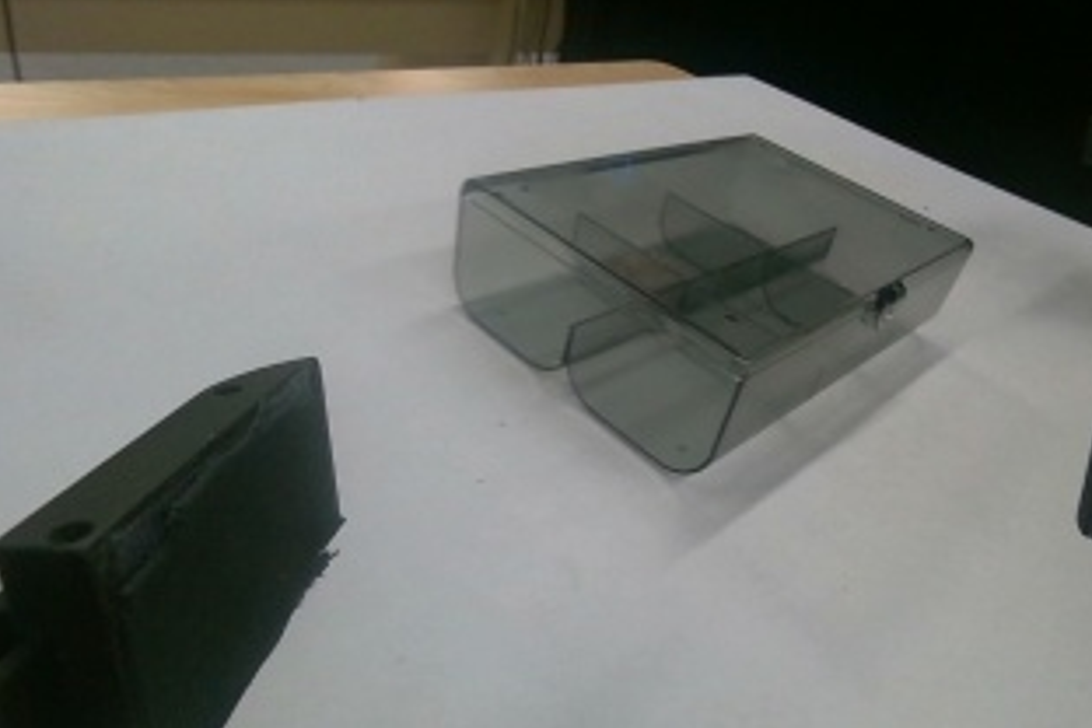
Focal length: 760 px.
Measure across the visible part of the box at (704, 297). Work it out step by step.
Physical size: about 15.0 cm
Endpoints: (470, 181), (849, 370)
Size in pixels = sqrt((849 - 470)^2 + (370 - 181)^2) = 424 px
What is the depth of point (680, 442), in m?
0.229
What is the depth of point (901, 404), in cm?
30.0
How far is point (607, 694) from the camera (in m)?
0.169
